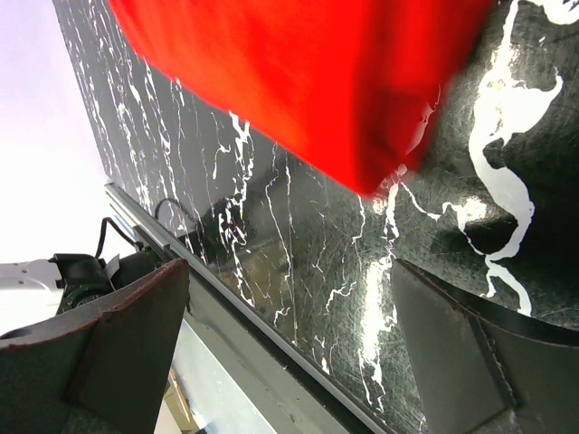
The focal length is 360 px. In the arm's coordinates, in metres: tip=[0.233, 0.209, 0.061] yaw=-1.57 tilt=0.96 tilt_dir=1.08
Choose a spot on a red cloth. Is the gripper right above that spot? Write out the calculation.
Red cloth: at (335, 79)
Where the gripper would land: (370, 230)
Error right in the picture ≈ -0.003 m
Error up in the picture ≈ 0.072 m
Picture right, in the arm's axes = (cos(yaw), sin(yaw)) = (cos(-1.57), sin(-1.57)) = (0.001, -1.000)
Picture up, in the arm's axes = (-sin(yaw), cos(yaw)) = (1.000, 0.001)
Move = error right × picture right + error up × picture up = -0.003 × (0.001, -1.000) + 0.072 × (1.000, 0.001) = (0.072, 0.003) m
New position = tip + move = (0.233, 0.209) + (0.072, 0.003) = (0.305, 0.212) m
Distance to move = √(0.072² + 0.003²) = 0.072 m
Lined up (within 0.02 m)? 0.072 ≥ 0.02, so no
